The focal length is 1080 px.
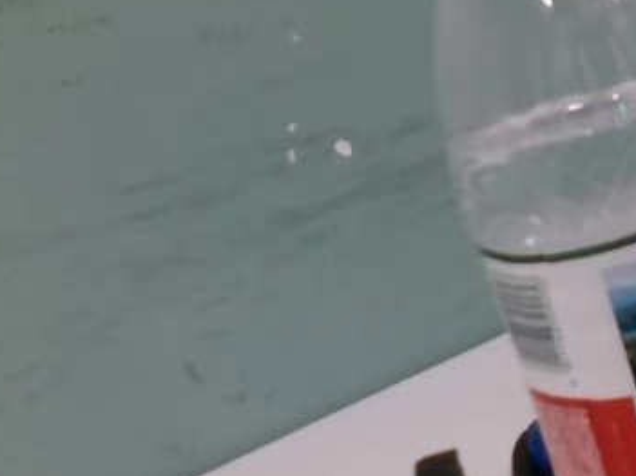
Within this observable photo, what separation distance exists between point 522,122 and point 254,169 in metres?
0.297

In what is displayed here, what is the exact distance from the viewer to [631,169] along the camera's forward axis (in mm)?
231

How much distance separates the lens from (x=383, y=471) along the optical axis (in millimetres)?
468

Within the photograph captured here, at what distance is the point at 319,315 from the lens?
1.787ft

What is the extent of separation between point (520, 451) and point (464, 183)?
14.4 centimetres

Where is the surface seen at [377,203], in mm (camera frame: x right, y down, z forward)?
(30, -17, 549)

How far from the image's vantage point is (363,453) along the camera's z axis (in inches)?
19.44

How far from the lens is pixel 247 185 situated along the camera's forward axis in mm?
526

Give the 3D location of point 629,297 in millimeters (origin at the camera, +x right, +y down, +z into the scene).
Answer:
(69, 13, 236)

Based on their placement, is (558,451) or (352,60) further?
(352,60)

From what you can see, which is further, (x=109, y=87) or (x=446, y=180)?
(x=446, y=180)

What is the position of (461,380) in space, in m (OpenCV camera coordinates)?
(0.071, 0.071, 0.535)

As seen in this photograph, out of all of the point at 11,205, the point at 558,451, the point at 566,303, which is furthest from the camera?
the point at 11,205

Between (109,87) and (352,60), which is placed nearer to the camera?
(109,87)

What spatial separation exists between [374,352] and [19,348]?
0.556 ft

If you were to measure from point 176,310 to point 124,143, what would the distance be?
81mm

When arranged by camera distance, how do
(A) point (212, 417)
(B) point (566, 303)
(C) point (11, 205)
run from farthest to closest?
(A) point (212, 417) → (C) point (11, 205) → (B) point (566, 303)

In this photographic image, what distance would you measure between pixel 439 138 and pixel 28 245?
20.6 centimetres

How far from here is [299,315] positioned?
0.541m

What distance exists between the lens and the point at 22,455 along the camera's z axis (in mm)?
506

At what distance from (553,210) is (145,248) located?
12.04 inches

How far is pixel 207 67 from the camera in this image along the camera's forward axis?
1.688ft

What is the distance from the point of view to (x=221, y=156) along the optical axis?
1.710 feet
